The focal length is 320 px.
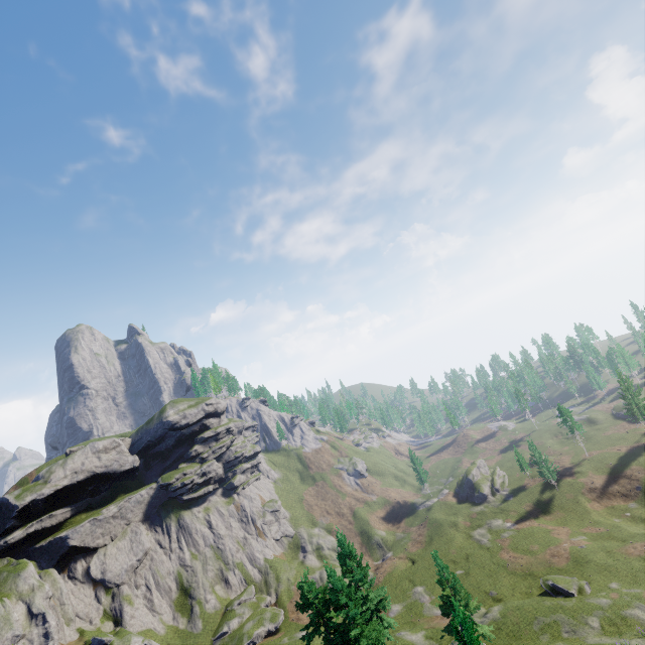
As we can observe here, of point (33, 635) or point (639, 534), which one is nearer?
point (33, 635)

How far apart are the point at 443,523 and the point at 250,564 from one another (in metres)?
40.8

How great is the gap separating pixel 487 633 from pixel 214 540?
54.4 m

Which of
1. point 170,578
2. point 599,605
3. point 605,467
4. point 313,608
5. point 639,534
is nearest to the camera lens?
point 313,608

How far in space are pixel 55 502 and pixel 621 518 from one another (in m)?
101

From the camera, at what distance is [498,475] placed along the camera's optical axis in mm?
76750

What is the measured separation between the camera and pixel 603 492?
60.6 m

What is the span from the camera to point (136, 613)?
5391 cm

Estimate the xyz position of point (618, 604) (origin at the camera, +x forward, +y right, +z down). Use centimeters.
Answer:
(3494, 3204, 3052)

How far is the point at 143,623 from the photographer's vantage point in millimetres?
53156

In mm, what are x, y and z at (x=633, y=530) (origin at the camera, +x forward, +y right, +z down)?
(49406, 47631, 31882)

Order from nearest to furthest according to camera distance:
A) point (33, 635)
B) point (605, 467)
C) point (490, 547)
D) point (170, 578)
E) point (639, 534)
1. point (33, 635)
2. point (639, 534)
3. point (490, 547)
4. point (170, 578)
5. point (605, 467)

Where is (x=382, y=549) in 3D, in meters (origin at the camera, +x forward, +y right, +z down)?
(70.69, 13.14, 49.81)

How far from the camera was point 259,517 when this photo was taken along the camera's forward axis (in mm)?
73562

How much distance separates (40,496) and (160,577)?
26.2m

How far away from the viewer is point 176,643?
52.2 metres

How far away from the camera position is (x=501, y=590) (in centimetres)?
4609

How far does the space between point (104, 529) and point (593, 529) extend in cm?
8552

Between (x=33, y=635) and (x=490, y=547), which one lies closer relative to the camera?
(x=33, y=635)

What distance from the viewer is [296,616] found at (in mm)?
55969

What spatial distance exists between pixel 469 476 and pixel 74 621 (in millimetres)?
78097

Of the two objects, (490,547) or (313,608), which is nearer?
(313,608)

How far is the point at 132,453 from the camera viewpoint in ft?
242
